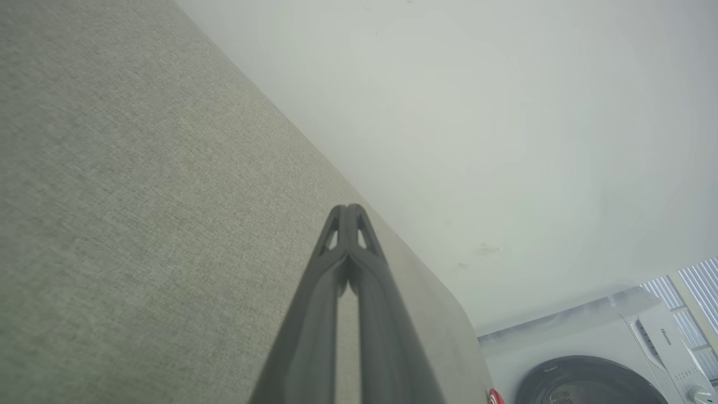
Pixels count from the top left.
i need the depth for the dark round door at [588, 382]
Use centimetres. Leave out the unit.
90.9
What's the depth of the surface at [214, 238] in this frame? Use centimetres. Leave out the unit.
19.8
